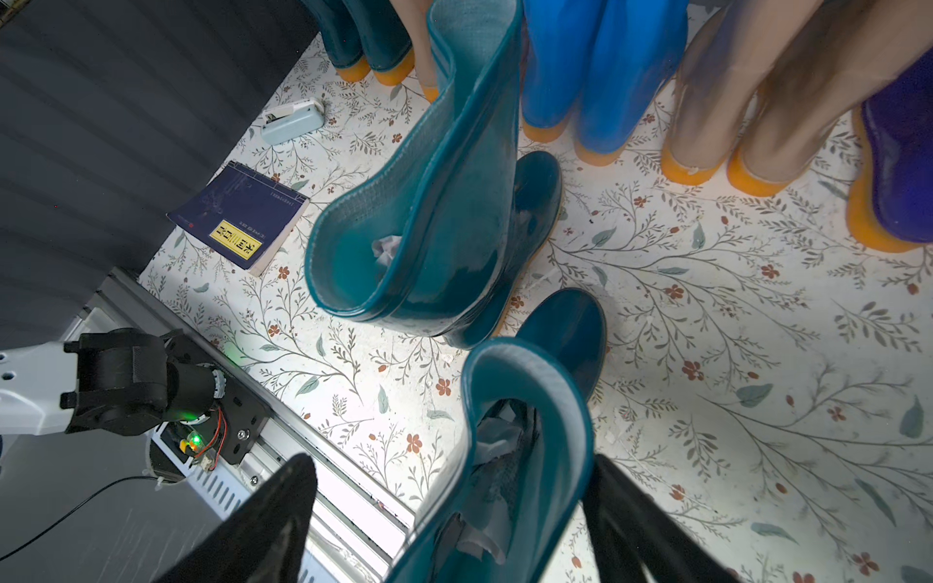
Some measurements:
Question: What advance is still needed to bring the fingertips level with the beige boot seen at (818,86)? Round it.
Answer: 9 in

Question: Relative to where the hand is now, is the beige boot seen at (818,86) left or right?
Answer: Right

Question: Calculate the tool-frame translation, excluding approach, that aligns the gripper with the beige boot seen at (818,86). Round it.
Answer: Right by 11 in, then up by 4 in

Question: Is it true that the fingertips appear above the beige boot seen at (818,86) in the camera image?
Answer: No

